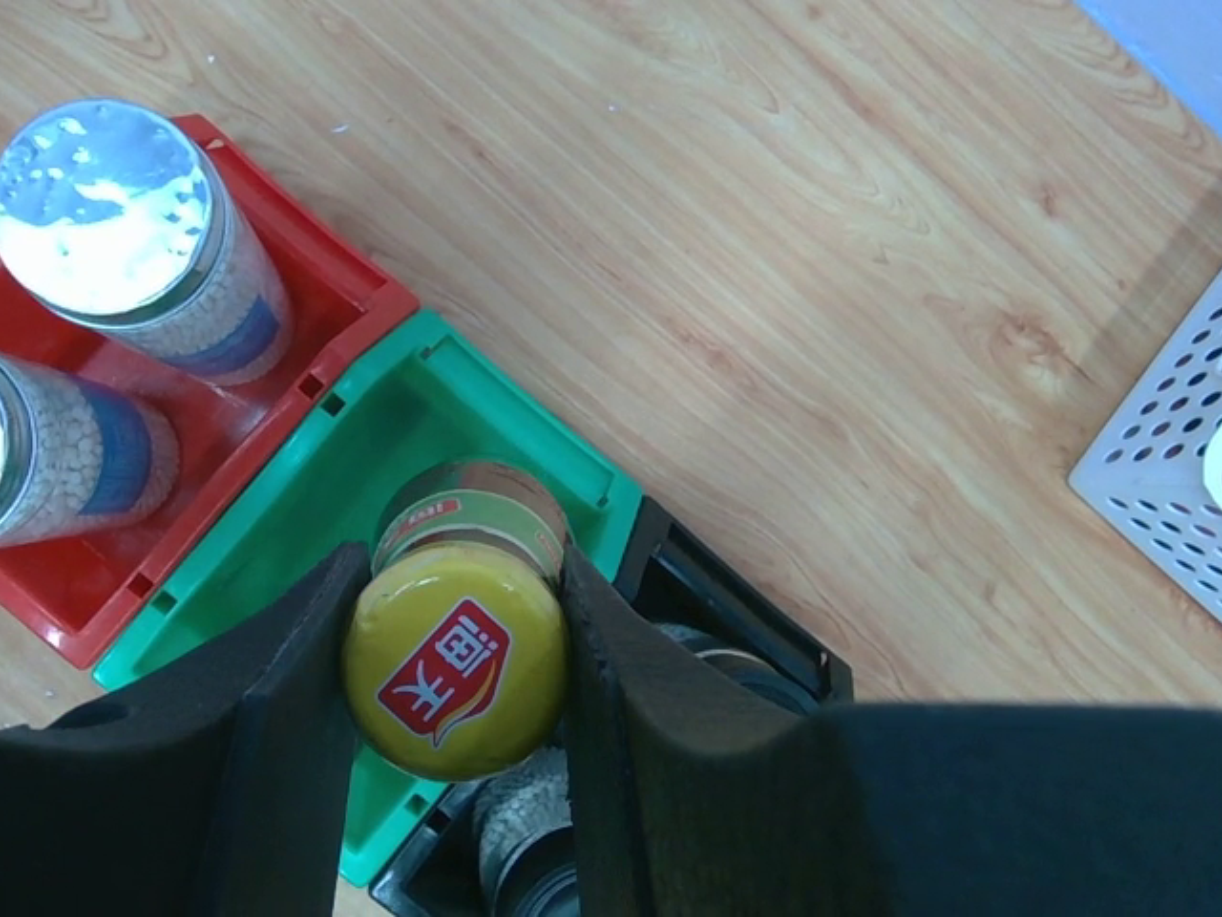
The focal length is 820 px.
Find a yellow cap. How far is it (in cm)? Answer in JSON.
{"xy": [457, 629], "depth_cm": 11.1}
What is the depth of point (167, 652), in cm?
30.0
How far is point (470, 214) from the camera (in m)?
0.373
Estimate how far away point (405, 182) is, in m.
0.370
